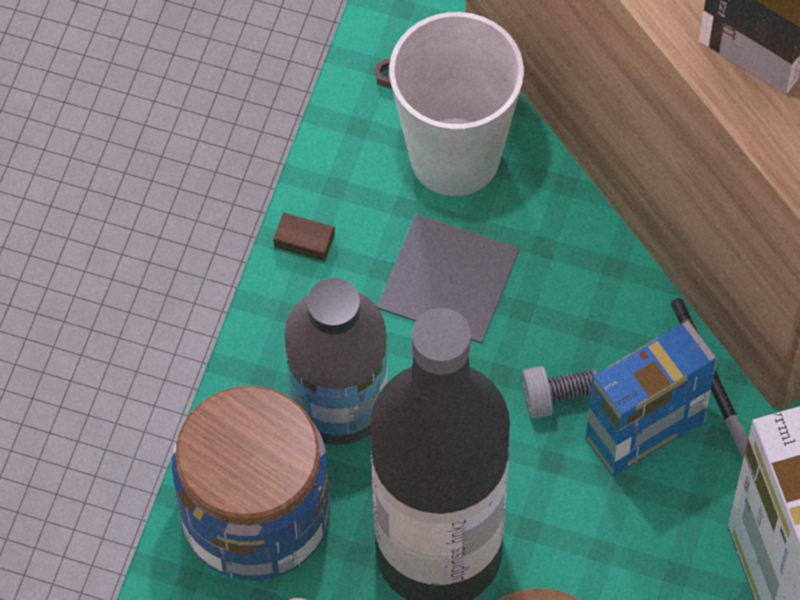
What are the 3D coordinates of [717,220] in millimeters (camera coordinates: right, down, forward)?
(184, -46, 1812)

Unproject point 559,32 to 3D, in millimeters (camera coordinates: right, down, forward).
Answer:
(96, -161, 1877)

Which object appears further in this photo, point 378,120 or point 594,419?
point 378,120

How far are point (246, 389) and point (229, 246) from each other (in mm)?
1199

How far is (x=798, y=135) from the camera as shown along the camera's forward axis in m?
1.723

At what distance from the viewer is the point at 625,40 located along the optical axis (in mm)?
1787

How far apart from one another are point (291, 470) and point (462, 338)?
0.224 metres

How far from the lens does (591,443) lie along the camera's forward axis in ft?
6.189

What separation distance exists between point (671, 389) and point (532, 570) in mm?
142

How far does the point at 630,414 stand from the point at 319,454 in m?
0.182

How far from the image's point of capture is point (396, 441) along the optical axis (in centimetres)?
167.2

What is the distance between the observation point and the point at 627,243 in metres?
1.952

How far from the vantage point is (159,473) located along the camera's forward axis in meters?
2.893

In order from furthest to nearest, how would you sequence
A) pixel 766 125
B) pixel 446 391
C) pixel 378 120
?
pixel 378 120, pixel 766 125, pixel 446 391

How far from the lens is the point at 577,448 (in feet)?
6.208

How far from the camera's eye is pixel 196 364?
2.941 m

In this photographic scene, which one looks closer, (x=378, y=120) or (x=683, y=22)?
(x=683, y=22)
